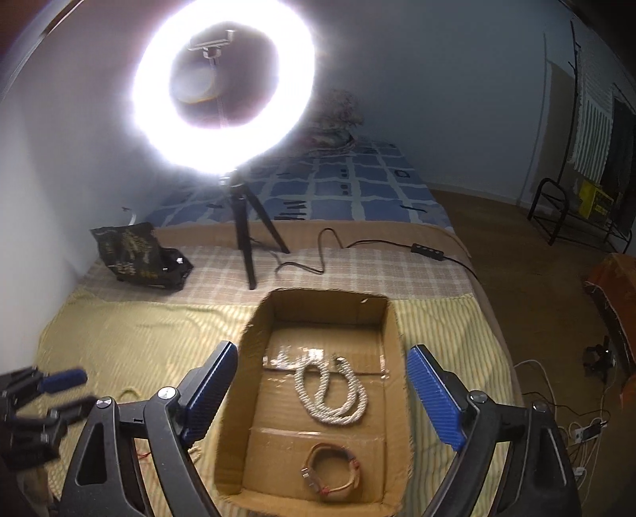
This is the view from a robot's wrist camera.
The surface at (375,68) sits 103.7 cm from the camera.
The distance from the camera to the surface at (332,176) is 83.1 cm.
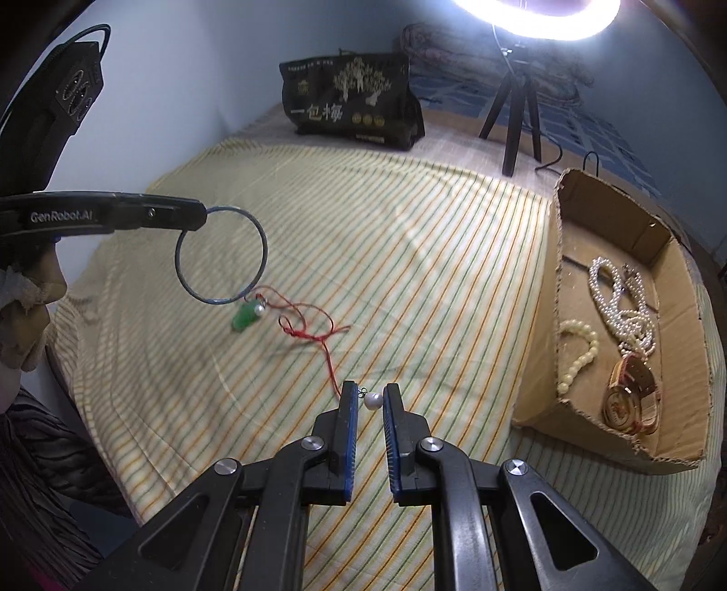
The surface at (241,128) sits 47.7 cm from the camera.
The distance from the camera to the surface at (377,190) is 28.4 cm.
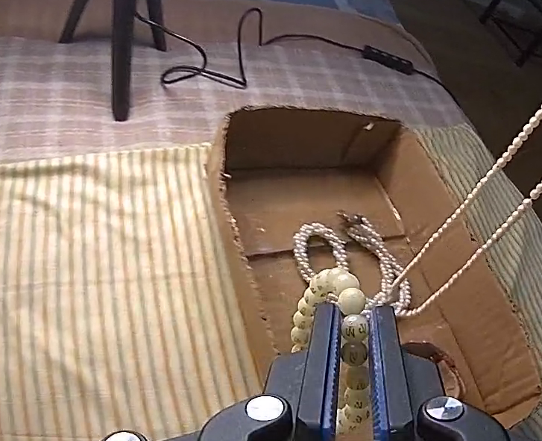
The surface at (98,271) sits 28.6 cm from the camera.
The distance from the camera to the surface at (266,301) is 30.6 cm.
